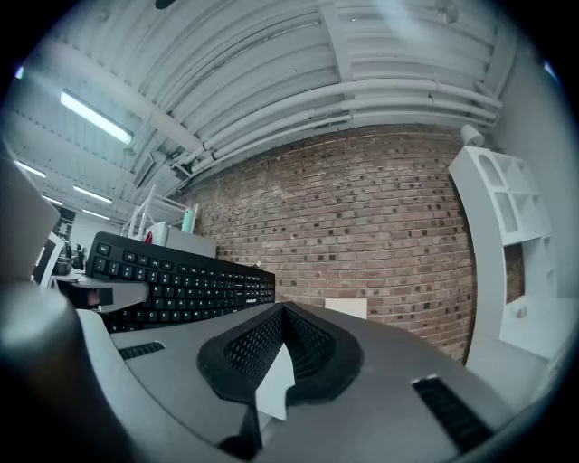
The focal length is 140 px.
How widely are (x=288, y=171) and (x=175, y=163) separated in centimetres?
166.5

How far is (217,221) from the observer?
1.429 metres

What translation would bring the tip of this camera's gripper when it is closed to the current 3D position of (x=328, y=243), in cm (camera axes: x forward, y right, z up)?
(82.3, 30.4, -0.9)

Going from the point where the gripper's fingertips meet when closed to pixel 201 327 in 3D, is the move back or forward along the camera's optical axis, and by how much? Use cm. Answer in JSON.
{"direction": "back", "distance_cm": 4.2}

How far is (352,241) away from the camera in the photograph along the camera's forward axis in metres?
0.870

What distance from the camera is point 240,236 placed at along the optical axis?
124.7 centimetres

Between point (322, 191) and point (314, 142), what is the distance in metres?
0.598

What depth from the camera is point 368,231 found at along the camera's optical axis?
0.842 meters

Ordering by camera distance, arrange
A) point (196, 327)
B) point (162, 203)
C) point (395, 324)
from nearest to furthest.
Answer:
point (196, 327) < point (395, 324) < point (162, 203)

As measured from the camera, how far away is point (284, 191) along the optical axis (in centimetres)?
118.0

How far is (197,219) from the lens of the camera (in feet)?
5.274

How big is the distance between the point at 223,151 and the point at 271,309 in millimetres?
1731

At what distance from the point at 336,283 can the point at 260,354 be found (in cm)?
87.9

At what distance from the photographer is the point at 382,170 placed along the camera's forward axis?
890mm

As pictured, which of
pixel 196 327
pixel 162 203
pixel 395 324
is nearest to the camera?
pixel 196 327

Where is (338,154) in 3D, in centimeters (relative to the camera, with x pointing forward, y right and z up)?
(106.6, 46.4, 71.6)

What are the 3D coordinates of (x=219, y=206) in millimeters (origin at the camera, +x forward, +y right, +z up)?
(1483, -777, 329)

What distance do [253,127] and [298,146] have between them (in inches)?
20.42

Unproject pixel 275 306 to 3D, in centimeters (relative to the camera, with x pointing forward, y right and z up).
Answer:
(10.3, -0.9, -5.7)

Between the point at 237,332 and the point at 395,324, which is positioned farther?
the point at 395,324

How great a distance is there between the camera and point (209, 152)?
4.493ft

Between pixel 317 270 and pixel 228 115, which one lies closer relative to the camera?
pixel 317 270

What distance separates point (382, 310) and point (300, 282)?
22.51 inches

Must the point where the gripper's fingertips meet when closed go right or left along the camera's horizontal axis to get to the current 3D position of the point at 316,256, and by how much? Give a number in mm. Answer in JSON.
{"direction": "right", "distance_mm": 216}

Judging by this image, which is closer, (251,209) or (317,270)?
(317,270)

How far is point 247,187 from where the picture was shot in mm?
1375

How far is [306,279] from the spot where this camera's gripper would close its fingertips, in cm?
87.4
